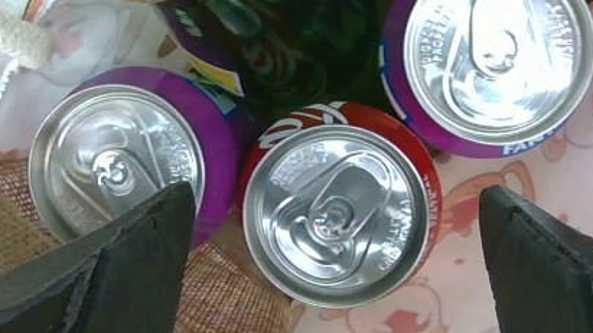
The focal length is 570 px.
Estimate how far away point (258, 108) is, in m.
0.18
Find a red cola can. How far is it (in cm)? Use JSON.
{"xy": [341, 188], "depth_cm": 16.0}
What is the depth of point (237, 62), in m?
0.16
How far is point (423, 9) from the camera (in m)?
0.16
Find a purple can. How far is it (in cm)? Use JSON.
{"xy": [488, 43], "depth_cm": 15.7}
